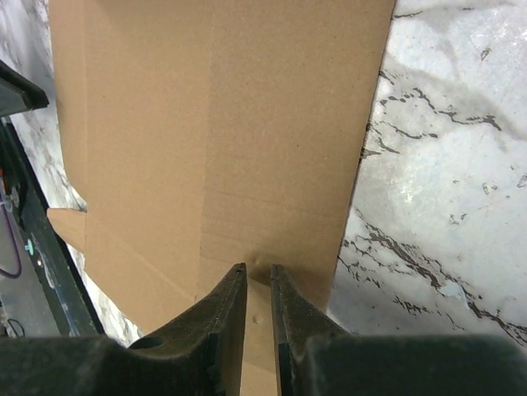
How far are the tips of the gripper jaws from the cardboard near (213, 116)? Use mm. 82 mm.
